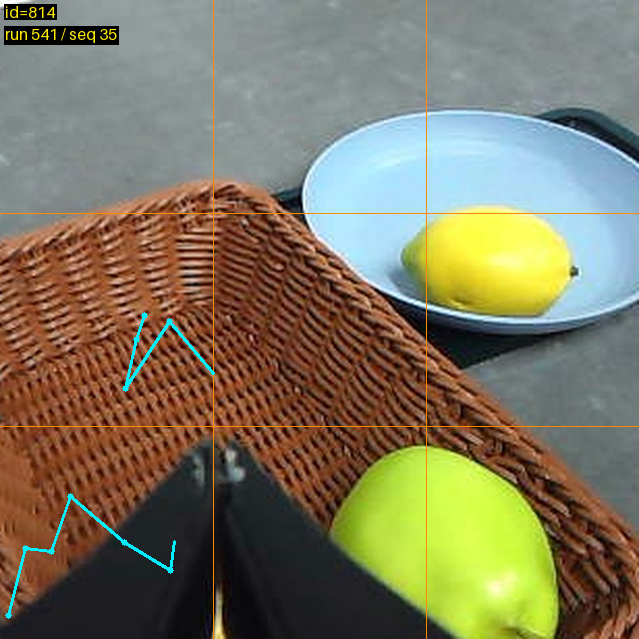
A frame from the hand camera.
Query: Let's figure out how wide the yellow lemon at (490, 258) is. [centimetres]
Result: 5.5 cm
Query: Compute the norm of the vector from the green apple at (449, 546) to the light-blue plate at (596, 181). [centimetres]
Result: 34.1 cm
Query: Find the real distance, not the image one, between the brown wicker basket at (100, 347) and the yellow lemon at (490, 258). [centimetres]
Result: 19.4 cm
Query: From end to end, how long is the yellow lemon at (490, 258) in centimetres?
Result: 8.0 cm
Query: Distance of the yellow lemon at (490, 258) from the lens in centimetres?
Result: 44.7 cm
